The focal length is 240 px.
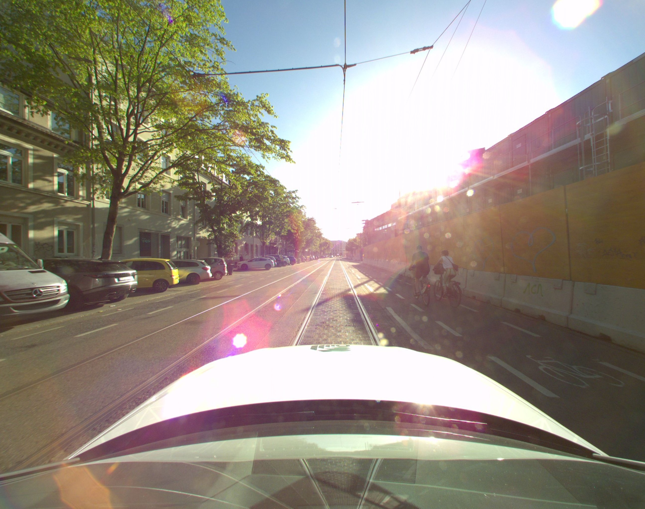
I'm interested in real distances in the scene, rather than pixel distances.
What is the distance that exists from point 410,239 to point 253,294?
10.9 m

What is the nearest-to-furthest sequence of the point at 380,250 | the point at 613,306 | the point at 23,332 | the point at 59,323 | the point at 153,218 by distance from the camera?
1. the point at 613,306
2. the point at 23,332
3. the point at 59,323
4. the point at 153,218
5. the point at 380,250

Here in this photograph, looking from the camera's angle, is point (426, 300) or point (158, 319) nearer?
point (158, 319)

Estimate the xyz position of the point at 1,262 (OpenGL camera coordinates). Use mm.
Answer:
(-8073, -219, -5977)

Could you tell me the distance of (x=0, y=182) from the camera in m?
10.4

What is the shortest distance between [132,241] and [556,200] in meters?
22.0

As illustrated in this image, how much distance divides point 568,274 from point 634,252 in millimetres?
1272

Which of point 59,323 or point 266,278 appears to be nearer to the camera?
point 59,323

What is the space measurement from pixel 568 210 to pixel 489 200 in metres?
13.8

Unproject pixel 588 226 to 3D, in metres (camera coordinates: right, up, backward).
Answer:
(5.11, 0.52, -4.72)

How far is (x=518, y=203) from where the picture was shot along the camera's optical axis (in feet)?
21.1

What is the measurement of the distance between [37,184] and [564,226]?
66.6 ft

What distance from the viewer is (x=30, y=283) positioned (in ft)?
19.0

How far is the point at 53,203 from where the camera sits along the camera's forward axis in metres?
12.2

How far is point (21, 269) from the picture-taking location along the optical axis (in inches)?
243

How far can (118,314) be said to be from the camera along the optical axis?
7206mm

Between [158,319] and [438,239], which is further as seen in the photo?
[438,239]

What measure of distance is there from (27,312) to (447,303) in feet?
35.8

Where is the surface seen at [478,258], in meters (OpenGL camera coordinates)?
(5.30, -0.20, -8.43)

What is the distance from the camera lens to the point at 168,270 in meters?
11.8

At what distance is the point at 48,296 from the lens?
6.20 meters

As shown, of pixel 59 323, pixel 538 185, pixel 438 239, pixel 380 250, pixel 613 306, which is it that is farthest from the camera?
pixel 380 250

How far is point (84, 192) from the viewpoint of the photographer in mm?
13796
